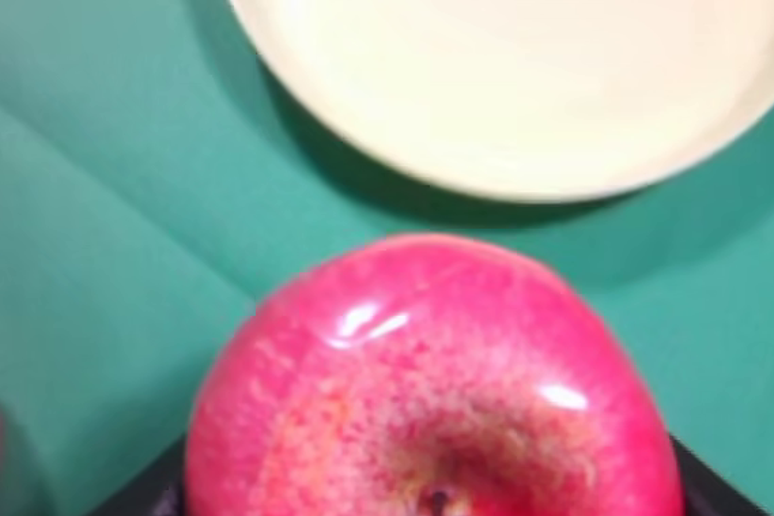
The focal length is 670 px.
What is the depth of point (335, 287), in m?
0.091
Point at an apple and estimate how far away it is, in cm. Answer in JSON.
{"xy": [427, 440], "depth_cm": 8.5}
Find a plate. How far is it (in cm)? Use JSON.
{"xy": [516, 83], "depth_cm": 22.1}
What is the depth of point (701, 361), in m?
0.208
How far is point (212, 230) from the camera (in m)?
0.207
